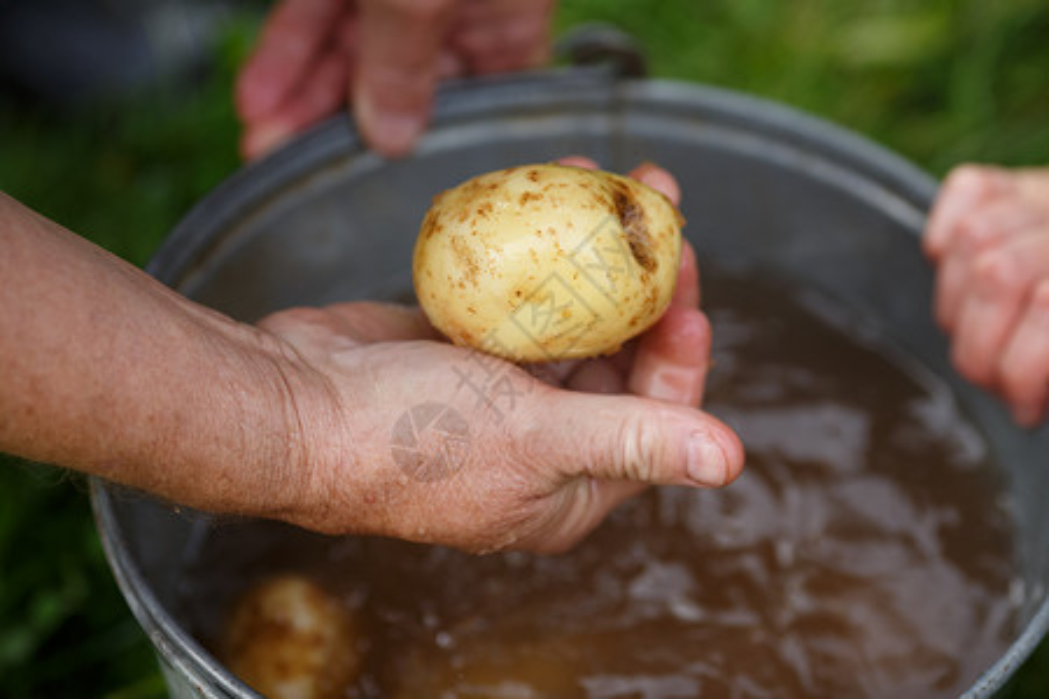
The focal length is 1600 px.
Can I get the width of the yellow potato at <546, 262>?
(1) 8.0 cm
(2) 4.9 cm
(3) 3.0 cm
(1) 8.0 cm
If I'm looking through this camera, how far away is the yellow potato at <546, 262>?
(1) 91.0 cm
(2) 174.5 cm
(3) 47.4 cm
(3) 47.4 cm
